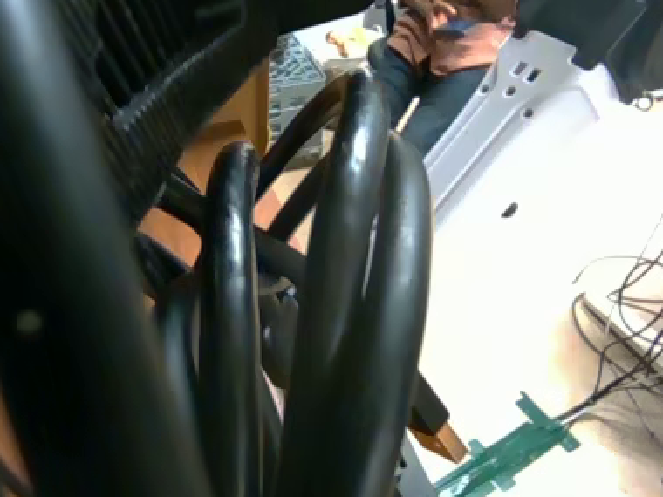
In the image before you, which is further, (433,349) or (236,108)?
(433,349)

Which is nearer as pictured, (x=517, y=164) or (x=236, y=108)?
(x=517, y=164)

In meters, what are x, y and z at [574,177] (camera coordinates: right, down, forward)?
(0.917, -0.271, 2.269)

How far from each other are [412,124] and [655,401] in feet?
3.187

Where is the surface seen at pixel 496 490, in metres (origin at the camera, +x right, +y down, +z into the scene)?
(0.377, 0.562, 1.342)

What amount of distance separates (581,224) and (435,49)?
0.842 metres

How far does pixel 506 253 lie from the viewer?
1.939 metres

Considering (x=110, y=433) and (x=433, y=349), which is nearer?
(x=110, y=433)

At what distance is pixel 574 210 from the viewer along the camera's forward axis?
2.121 m

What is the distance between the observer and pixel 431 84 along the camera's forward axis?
1697 millimetres

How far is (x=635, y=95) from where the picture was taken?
0.340 metres

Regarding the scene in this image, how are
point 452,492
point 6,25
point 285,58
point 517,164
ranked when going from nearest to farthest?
point 6,25, point 517,164, point 452,492, point 285,58

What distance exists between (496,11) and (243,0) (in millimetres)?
1727

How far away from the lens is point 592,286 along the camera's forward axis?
1.808 metres

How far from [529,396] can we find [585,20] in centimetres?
136.7

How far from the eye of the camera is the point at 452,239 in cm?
38.2

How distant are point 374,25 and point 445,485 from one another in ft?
6.107

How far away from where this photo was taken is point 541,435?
1.453 metres

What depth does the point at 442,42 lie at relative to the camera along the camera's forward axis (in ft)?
5.450

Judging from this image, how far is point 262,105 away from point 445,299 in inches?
42.23

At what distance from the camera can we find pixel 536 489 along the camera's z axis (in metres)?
1.353

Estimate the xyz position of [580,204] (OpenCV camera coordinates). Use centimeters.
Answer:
(88.7, -15.5, 214.7)

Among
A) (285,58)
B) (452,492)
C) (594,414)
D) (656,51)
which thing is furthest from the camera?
(285,58)
